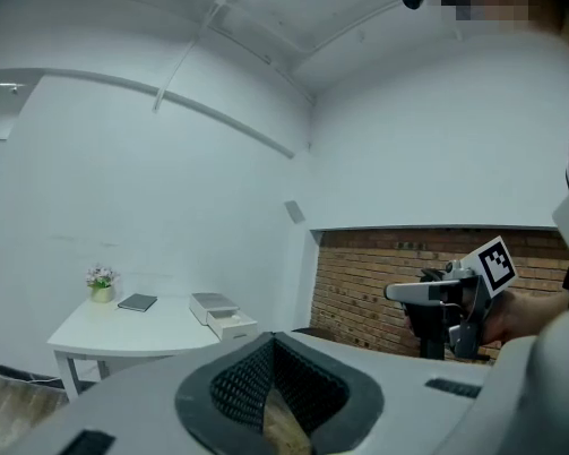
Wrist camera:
<question>Report the depth value at the spot at pixel (318, 323). (Unit: m) Digits only.</question>
<answer>1.40</answer>
<question>Report the depth value at the spot at pixel (385, 109). (Unit: m) Digits only.</question>
<answer>1.22</answer>
<question>Report the depth value at the spot at pixel (251, 197). (Unit: m) Digits only.</question>
<answer>1.36</answer>
<question>Report the depth value at the spot at pixel (415, 168). (Unit: m) Digits only.</question>
<answer>0.99</answer>
<question>Report the depth value at the spot at pixel (281, 123). (Unit: m) Digits only.</question>
<answer>1.53</answer>
<question>Report the depth value at the spot at pixel (163, 198). (Unit: m) Digits only.</question>
<answer>0.93</answer>
<question>If I drew a straight line from the spot at pixel (275, 314) to the spot at pixel (385, 109), how long would it be, in m? Digits only.</question>
<answer>2.05</answer>
